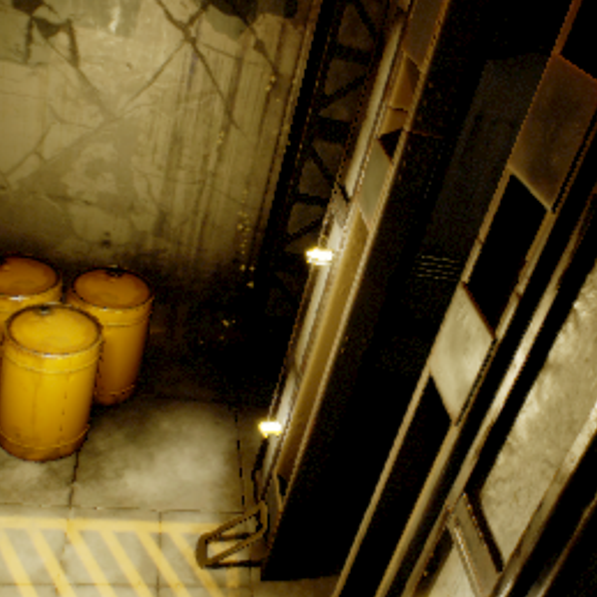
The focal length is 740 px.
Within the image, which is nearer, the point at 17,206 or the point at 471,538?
the point at 471,538

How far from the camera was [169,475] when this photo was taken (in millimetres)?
6992

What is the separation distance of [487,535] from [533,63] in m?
5.98

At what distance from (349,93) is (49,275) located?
331cm

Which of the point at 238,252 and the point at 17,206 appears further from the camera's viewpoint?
the point at 238,252

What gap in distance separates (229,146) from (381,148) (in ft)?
11.0

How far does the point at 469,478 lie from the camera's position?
9.94 ft

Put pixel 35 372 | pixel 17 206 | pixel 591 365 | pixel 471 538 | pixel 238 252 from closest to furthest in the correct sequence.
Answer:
pixel 591 365, pixel 471 538, pixel 35 372, pixel 17 206, pixel 238 252

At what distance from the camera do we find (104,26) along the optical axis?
682 cm

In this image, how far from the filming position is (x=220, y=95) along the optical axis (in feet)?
23.9

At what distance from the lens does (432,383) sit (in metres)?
3.52

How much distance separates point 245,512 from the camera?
6397 millimetres

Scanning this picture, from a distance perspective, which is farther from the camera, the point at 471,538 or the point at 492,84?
the point at 492,84

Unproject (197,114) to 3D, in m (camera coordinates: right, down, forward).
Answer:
(-0.99, -1.85, 7.38)

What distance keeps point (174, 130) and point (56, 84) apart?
115cm

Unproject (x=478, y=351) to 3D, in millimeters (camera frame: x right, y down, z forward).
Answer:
(749, 214, 3001)

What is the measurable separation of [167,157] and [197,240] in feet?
3.31

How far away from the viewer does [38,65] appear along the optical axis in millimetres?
6950

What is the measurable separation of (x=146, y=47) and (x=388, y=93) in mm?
3200

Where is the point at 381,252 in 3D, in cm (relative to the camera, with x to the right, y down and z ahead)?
(54, -30, 463)

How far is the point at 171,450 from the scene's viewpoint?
7.27 m

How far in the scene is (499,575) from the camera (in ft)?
8.91

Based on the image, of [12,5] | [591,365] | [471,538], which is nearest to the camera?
[591,365]
